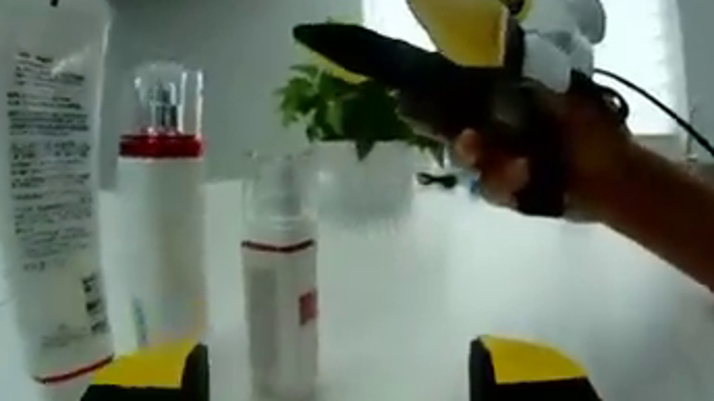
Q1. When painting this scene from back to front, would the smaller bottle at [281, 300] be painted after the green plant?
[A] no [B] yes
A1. B

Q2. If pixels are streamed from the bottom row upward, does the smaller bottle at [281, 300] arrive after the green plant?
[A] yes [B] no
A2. B

